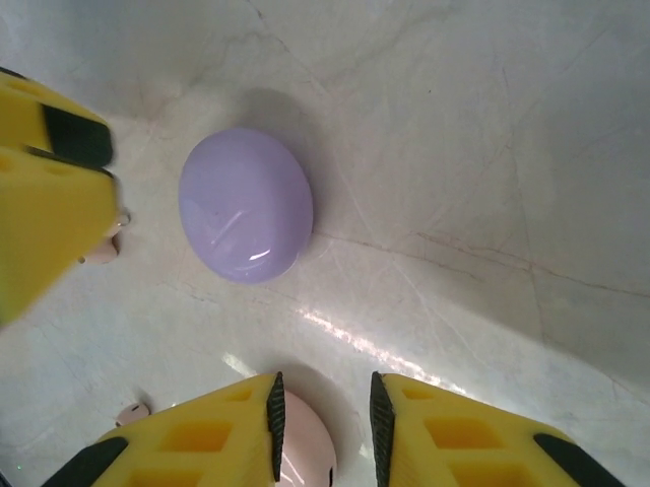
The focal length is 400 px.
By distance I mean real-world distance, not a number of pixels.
- the spot at (510, 343) → the spot at (252, 299) length: 8.9 cm
- the spot at (184, 190) observed depth: 12.6 cm
- depth separation the spot at (506, 415) to the spot at (252, 299): 8.4 cm
- the spot at (59, 119) → the spot at (62, 96) length: 1.5 cm
- estimated 3D distance, the spot at (324, 99) to the spot at (184, 190): 5.2 cm
- estimated depth of the spot at (59, 119): 13.1 cm
- camera-to-spot at (324, 99) distance: 11.7 cm
- closer to camera (the spot at (62, 96) vs the spot at (510, 343)): the spot at (510, 343)
